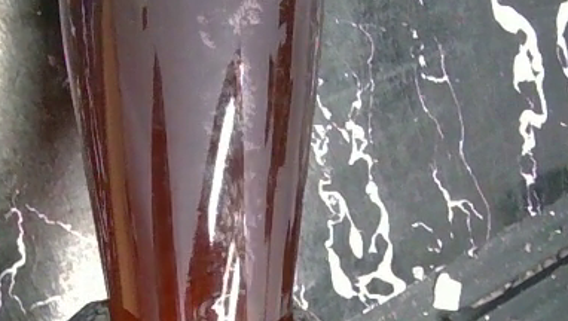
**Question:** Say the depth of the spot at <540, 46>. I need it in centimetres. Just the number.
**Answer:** 38.0

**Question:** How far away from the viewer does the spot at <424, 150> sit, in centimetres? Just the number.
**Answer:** 33.8

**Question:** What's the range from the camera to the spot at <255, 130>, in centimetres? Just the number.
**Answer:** 12.8

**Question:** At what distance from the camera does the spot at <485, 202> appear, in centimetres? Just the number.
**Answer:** 35.9

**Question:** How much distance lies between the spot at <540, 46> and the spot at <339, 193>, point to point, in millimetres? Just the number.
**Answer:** 152

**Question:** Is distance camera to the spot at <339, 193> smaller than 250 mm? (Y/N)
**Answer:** N

